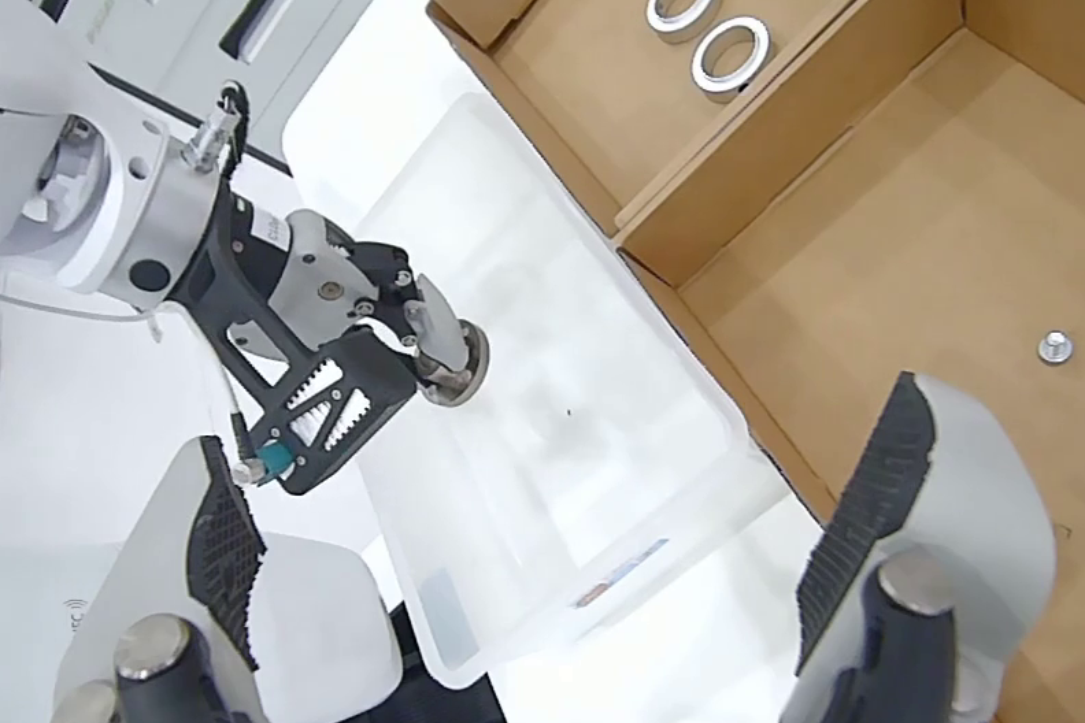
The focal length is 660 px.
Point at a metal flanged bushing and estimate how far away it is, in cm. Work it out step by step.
Location: (758, 34)
Endpoints: (698, 87), (763, 22)
Apparent size = sqrt((763 - 698)**2 + (87 - 22)**2) = 92 px
Physical size ~ 5.3 cm
Depth = focal length * physical size / apparent size = 660 * 5.3 / 92 = 38.0 cm
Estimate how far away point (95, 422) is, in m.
2.710
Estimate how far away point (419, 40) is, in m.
0.622
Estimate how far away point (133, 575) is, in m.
0.091
